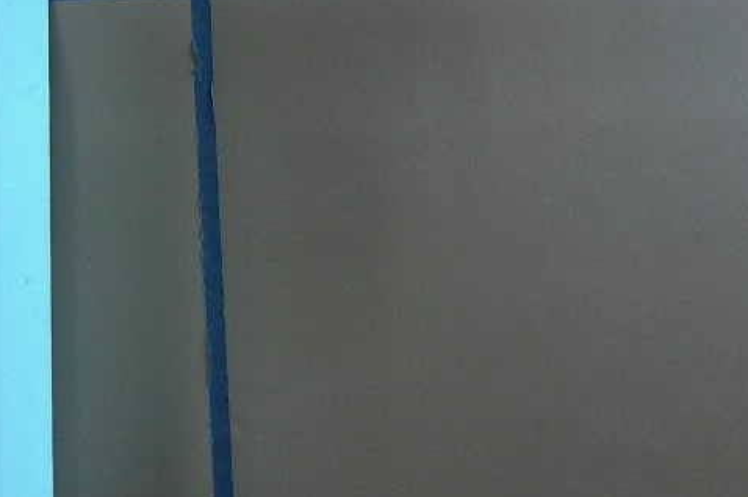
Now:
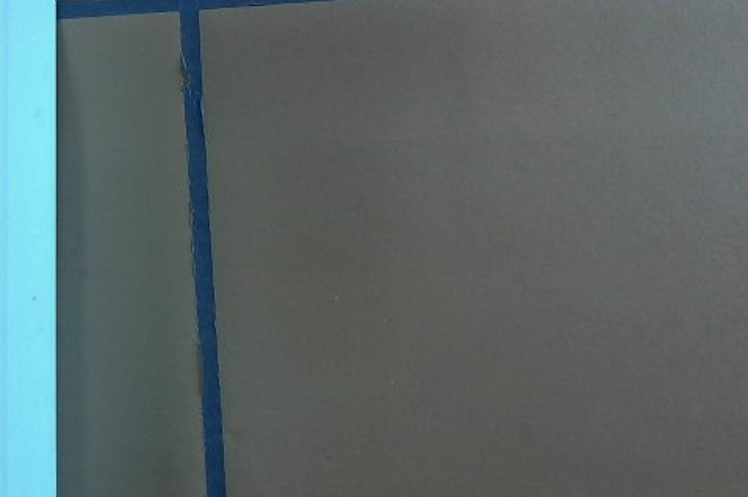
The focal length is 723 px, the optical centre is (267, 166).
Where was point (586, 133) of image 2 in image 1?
[605, 123]
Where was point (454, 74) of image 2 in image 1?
[472, 61]
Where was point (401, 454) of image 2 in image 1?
[412, 447]
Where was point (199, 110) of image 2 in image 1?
[210, 95]
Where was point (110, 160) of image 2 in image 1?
[118, 145]
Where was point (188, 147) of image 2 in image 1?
[198, 133]
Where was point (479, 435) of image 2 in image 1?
[492, 429]
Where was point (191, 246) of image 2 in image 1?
[200, 234]
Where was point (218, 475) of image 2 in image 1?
[225, 467]
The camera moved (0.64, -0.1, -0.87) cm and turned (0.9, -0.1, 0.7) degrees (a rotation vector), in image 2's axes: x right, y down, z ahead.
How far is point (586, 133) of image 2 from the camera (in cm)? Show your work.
Same point in image 1: (605, 123)
Lens distortion: small
With the camera's turn undone = (605, 123) rotated by (-0.9, 0.1, -0.7) degrees = (606, 130)
Parallax in x = 606 - 586 = 20 px
Pixels from centre = 606 - 267 = 339 px
Depth = (focal length * move right - pixels from centre * move ahead) / parallax = (723 * 0.64 - 339 * (-0.87)) / 20 = (462.72 - (-294.93)) / 20 = 757.65 / 20 = 37.9 cm
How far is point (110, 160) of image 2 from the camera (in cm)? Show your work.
Same point in image 1: (118, 145)
Lens distortion: small
With the camera's turn undone = (118, 145) rotated by (-0.9, 0.1, -0.7) degrees = (119, 158)
Parallax in x = 119 - 110 = 9 px, too small to triangulate
Estimated depth: about 38.2 cm
